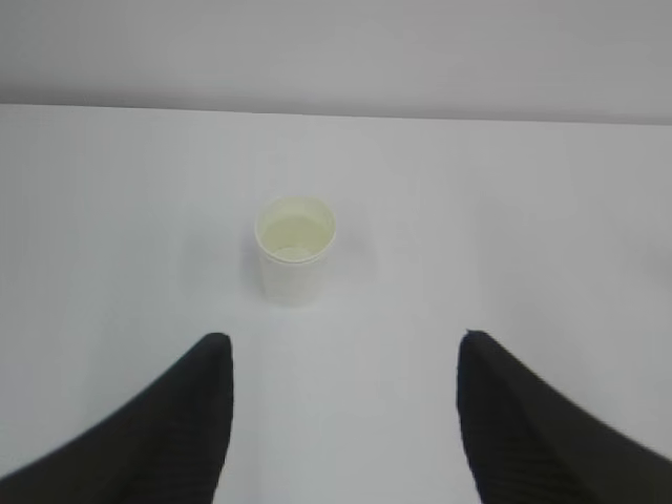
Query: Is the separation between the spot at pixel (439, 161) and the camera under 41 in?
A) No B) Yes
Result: B
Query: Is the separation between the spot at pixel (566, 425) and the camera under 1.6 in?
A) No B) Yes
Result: A
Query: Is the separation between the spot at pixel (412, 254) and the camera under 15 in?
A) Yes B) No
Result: B
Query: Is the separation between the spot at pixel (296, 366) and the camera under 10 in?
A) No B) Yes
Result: A
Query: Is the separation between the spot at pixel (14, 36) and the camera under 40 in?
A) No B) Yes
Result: B
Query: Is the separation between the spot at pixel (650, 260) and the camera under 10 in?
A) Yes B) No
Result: B
